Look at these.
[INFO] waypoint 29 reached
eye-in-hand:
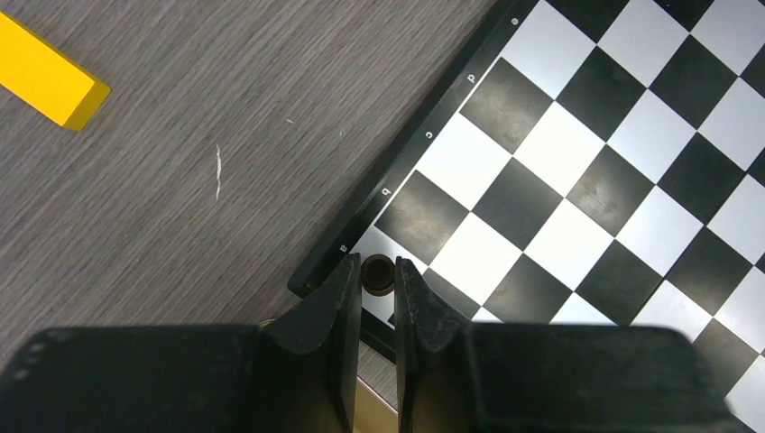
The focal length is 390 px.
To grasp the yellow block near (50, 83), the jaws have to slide left.
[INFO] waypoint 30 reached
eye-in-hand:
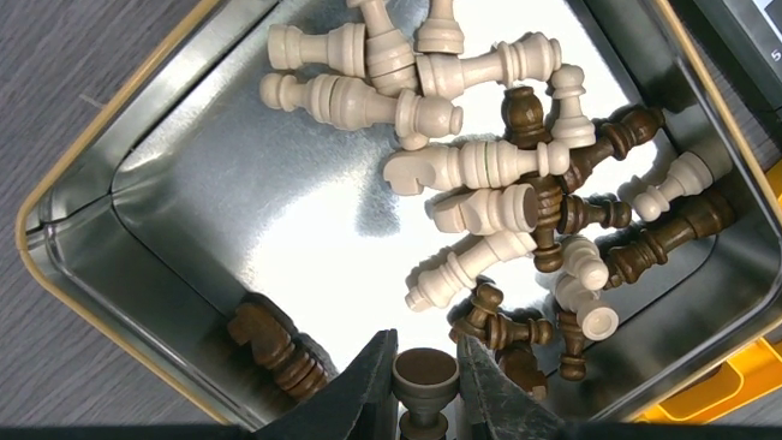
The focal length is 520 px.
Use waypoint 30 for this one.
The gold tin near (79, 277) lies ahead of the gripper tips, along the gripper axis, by twenty-three millimetres.
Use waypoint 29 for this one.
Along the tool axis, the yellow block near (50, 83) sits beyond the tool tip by seventy millimetres.
